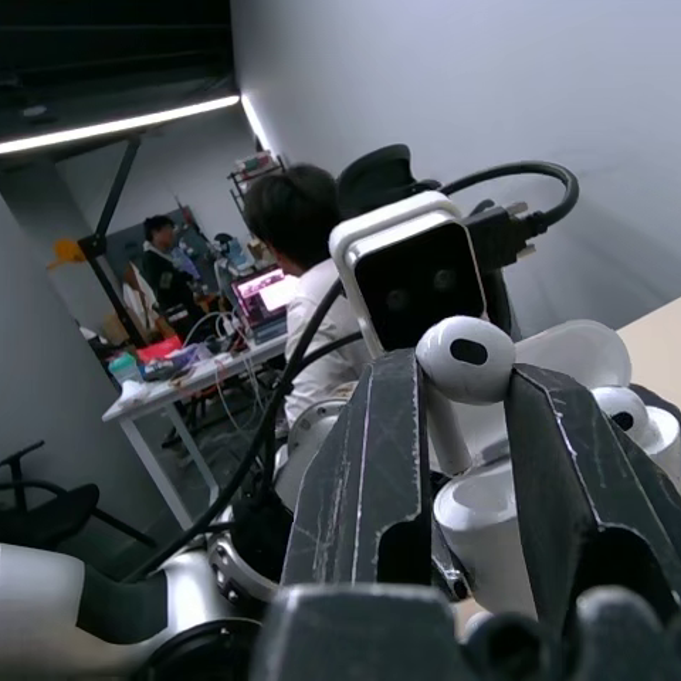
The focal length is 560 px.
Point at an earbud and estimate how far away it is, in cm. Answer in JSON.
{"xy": [466, 355], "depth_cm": 9.7}
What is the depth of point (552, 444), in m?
0.070
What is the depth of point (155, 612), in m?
0.265
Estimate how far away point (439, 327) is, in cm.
10.2
